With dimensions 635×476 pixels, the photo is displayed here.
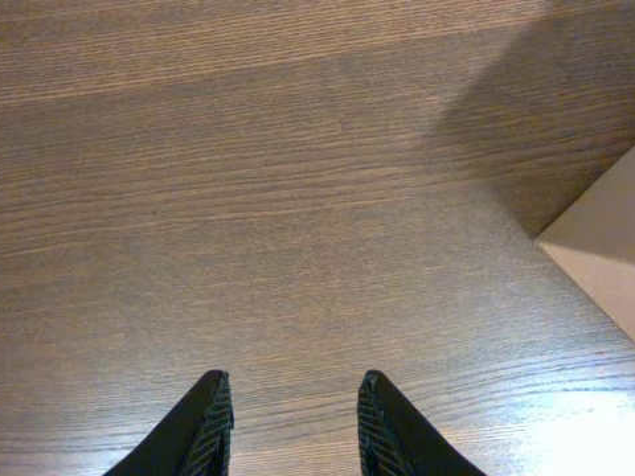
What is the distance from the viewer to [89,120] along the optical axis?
0.302m

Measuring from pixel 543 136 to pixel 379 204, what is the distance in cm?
12.1

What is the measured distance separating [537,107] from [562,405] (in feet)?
0.708

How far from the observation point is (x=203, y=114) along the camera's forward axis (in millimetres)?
301

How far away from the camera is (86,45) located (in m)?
0.296

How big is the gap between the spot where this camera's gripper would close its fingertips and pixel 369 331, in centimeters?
22.7

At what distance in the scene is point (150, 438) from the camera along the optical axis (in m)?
0.064

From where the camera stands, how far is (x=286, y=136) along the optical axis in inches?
11.89

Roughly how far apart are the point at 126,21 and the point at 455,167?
0.828ft

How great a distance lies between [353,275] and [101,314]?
191 mm

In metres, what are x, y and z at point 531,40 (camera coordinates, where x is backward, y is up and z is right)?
(-0.294, 0.134, 0.144)

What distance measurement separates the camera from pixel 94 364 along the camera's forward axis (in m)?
0.320

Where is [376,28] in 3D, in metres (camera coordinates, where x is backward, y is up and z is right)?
(-0.294, 0.143, 0.040)

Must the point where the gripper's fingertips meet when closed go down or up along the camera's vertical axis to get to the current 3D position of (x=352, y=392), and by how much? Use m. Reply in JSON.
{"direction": "down", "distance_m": 0.081}

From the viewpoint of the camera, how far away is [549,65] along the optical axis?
296 mm

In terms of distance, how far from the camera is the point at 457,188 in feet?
1.000

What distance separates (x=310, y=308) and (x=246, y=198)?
92mm

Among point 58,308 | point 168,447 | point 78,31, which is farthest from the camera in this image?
point 58,308

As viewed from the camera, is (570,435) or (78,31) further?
(570,435)

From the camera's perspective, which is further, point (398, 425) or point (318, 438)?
point (318, 438)

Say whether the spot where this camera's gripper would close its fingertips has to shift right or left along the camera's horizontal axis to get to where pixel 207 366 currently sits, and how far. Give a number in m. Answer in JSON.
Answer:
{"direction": "left", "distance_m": 0.079}

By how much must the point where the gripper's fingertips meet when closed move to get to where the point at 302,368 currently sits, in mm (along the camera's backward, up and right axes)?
(-224, -63, -7)

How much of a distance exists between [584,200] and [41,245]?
38.7cm

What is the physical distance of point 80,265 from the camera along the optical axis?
312 millimetres

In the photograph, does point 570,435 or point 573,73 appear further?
point 570,435

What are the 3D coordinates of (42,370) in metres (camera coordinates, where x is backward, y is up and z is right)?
(-0.321, -0.103, -0.212)

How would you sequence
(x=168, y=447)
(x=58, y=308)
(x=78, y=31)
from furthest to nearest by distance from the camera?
1. (x=58, y=308)
2. (x=78, y=31)
3. (x=168, y=447)
